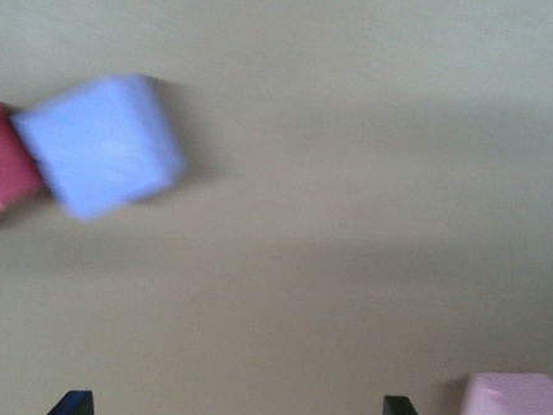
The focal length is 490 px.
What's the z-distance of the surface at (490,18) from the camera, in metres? It's 0.313 m away.
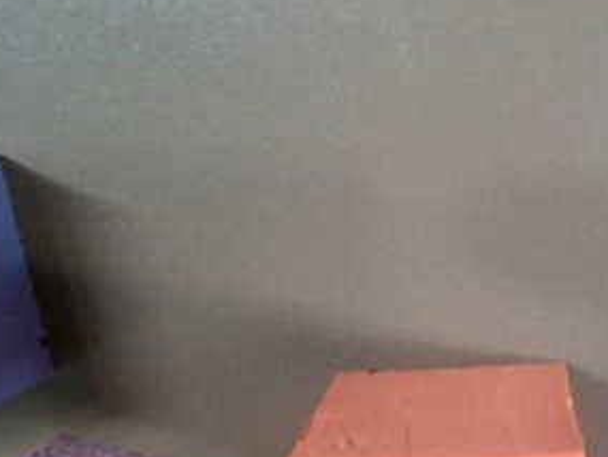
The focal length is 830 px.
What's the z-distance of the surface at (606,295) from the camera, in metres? It's 0.205 m away.
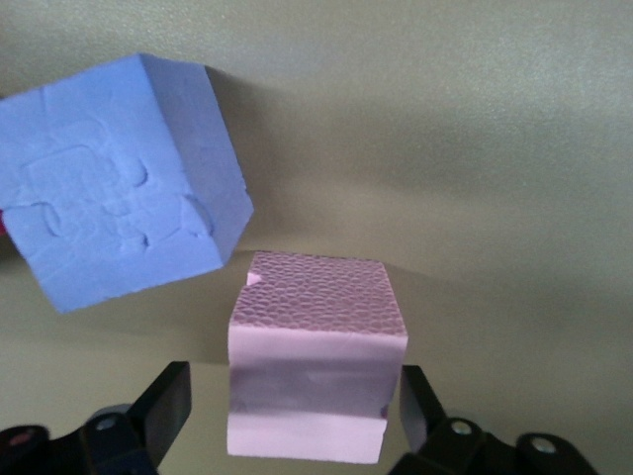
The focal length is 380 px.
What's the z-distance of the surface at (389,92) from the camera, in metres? It's 0.153 m away.
